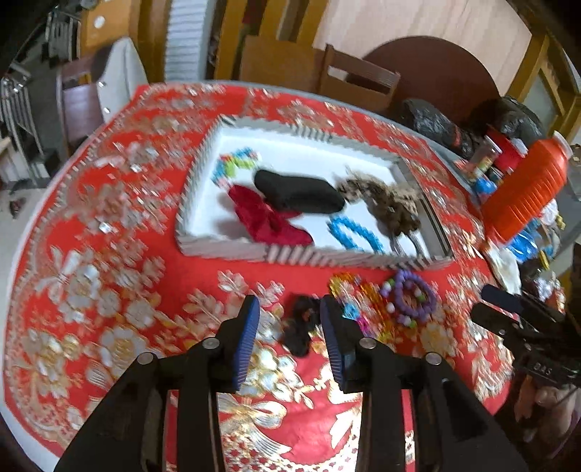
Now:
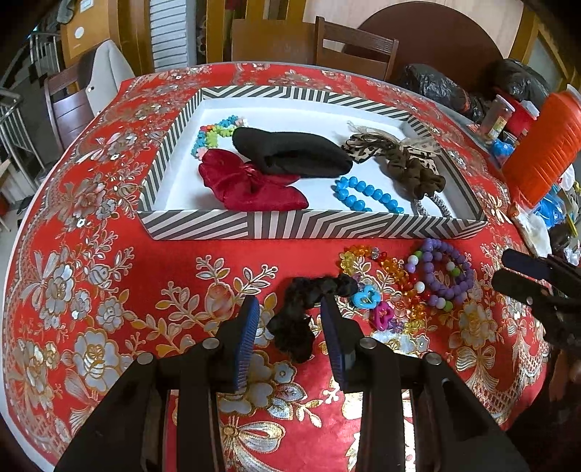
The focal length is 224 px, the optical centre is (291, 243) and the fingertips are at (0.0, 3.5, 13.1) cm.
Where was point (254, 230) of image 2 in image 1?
[269, 257]
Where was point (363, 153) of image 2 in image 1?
[355, 195]
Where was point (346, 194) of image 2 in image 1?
[339, 231]
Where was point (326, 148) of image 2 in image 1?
[326, 192]
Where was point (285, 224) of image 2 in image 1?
[293, 254]
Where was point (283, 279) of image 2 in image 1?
[288, 296]
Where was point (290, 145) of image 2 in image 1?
[300, 191]
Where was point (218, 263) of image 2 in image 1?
[237, 278]
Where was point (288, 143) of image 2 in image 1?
[298, 189]
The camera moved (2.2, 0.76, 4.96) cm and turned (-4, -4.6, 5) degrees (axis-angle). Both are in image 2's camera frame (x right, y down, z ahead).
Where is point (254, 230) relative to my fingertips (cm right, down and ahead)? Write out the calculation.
Match in image 1: (269, 257)
Lens distortion: small
Without the rotation = (269, 257) rotated by (4, 4.6, -5) degrees = (288, 242)
Disparity in x = 288 − 254 = 34 px
Pixels from centre = 288 − 291 = -3 px
Depth = (focal length × move right − pixels from centre × move ahead) ÷ disparity = (224 × 2.2 − (-3) × 4.96) ÷ 34 = (492.8 − (-14.88)) ÷ 34 = 507.68 ÷ 34 = 14.9 cm
Right of the camera = (x − centre x) × depth ÷ focal length = (254 − 291) × 14.9 ÷ 224 = -2.5 cm
Down from the camera = (y − centre y) × depth ÷ focal length = (230 − 243) × 14.9 ÷ 224 = -0.9 cm
Offset = (right, down, depth) − fingertips = (-2.5, -0.9, 14.9) − (0.0, 3.5, 13.1) = (-2.5, -4.4, 1.8) cm
Would closing now pinch that exact spot? no
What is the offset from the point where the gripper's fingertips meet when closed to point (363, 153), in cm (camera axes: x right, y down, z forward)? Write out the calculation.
Match in image 1: (355, 195)
Lens distortion: too large to triangulate
Depth ≈ 22.9 cm
Right of the camera ≈ 8.2 cm
Down from the camera ≈ -10.2 cm
Offset = (right, down, depth) − fingertips = (8.2, -10.2, 22.9) − (0.0, 3.5, 13.1) = (8.2, -13.7, 9.8) cm
Would closing now pinch that exact spot? no
